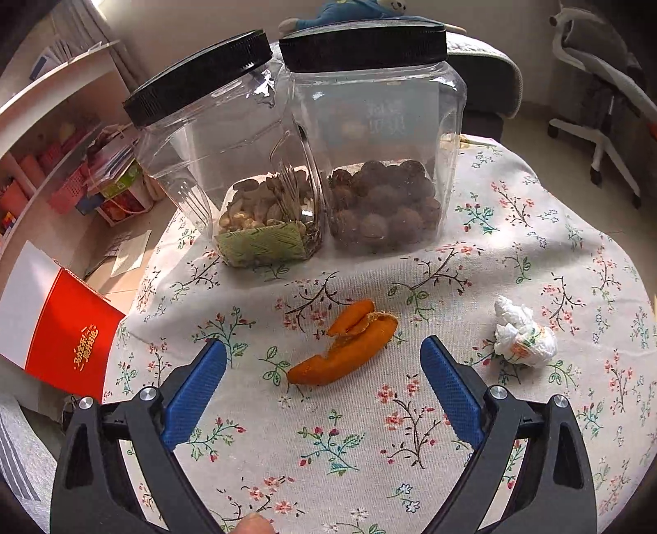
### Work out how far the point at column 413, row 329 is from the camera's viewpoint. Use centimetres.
15.7 centimetres

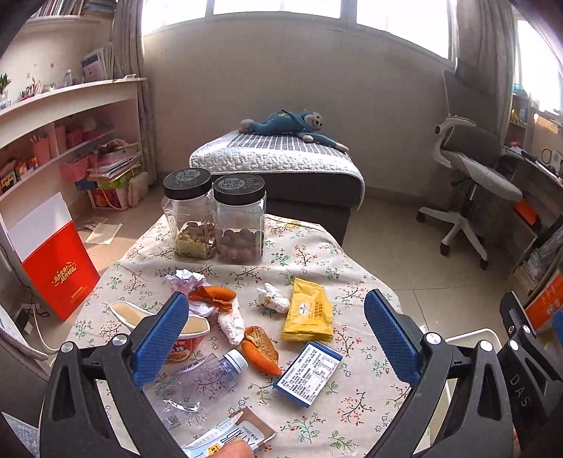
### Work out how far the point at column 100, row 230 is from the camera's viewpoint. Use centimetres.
86.7 centimetres

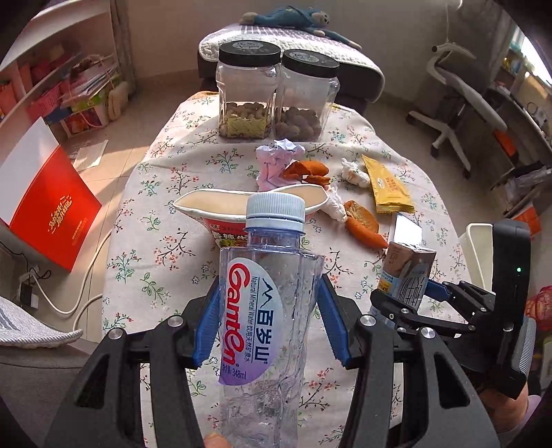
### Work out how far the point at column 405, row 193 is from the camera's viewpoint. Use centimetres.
30.7 centimetres

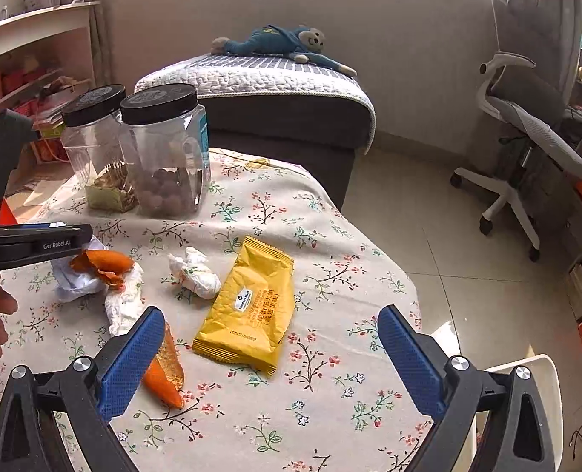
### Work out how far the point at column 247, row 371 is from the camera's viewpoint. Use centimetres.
20.4 centimetres

